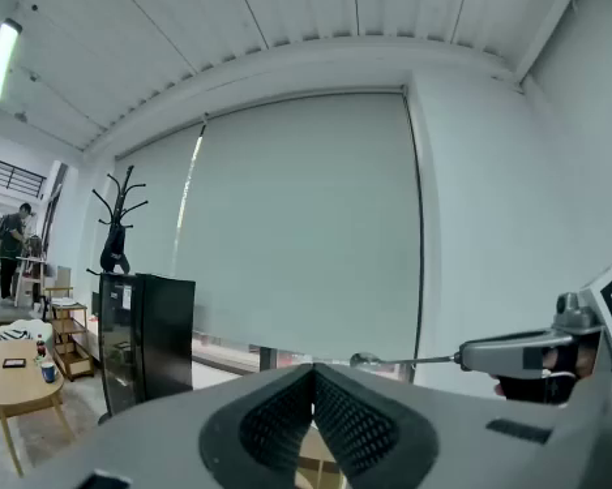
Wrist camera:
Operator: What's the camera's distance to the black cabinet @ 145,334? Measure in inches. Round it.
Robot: 28 in
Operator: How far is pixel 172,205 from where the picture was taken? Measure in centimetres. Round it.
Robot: 158 cm
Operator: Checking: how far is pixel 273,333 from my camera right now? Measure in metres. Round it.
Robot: 1.12 m
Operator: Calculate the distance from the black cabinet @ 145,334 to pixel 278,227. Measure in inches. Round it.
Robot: 38 in
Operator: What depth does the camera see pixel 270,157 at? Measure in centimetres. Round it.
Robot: 142 cm
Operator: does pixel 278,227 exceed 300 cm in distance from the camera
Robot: no
